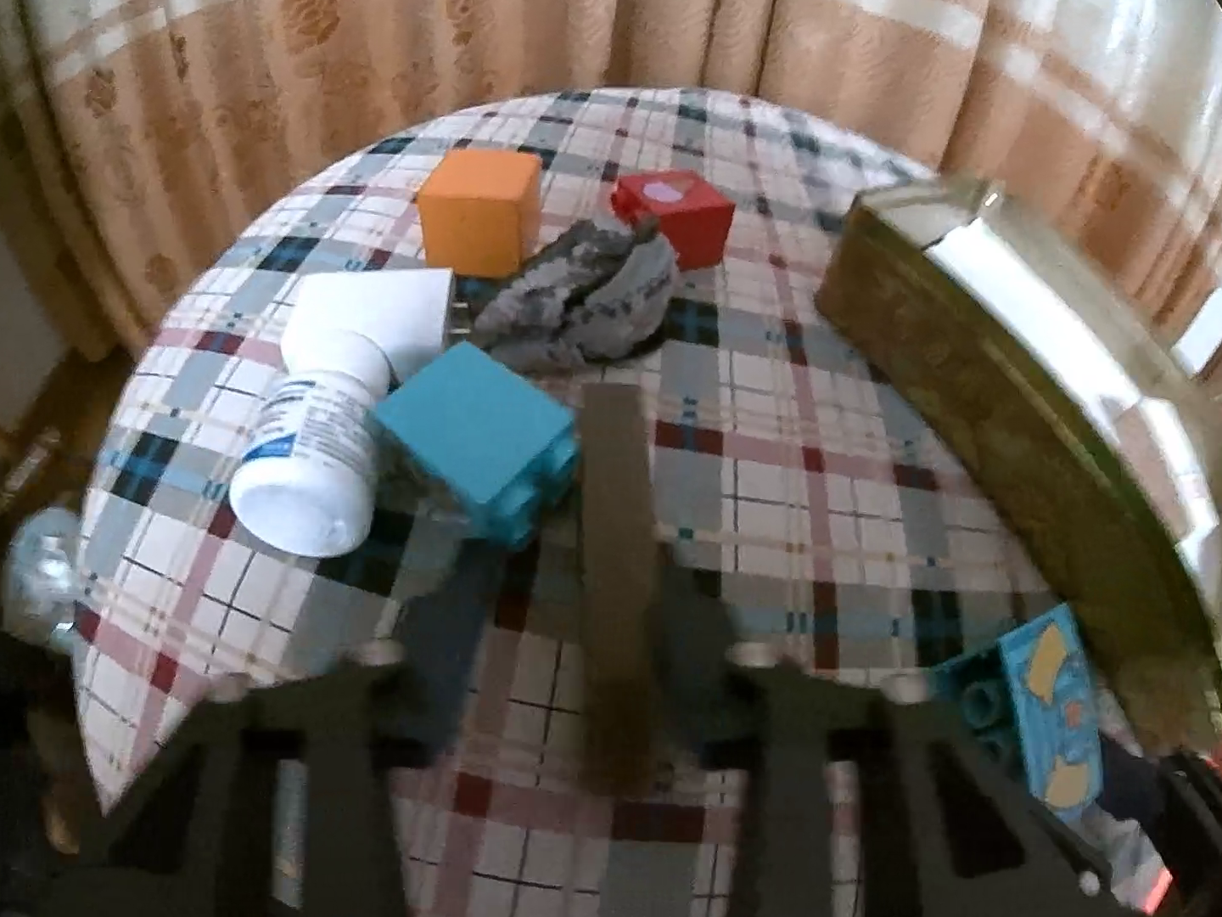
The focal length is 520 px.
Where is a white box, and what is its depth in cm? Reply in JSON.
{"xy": [376, 313], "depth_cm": 15.0}
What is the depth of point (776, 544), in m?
0.135
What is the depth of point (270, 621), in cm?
10.6
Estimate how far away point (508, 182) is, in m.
0.172
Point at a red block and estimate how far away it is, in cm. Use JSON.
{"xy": [674, 210], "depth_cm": 17.8}
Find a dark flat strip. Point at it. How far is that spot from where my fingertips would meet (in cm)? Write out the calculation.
Where the fingertips would meet: at (565, 561), depth: about 13.1 cm
Dark flat strip: at (616, 525), depth: about 10.8 cm
Forward = object depth - fingertip depth = 10.8 - 13.1 = -2.3 cm
Right of the fingertips: about 1.1 cm
Down from the fingertips: about -1.4 cm
Distance = sqrt(forward^2 + right^2 + down^2) = sqrt((-2.3)^2 + 1.1^2 + (-1.4)^2) = 2.9 cm
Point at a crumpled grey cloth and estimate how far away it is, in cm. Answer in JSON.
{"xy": [583, 296], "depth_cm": 14.5}
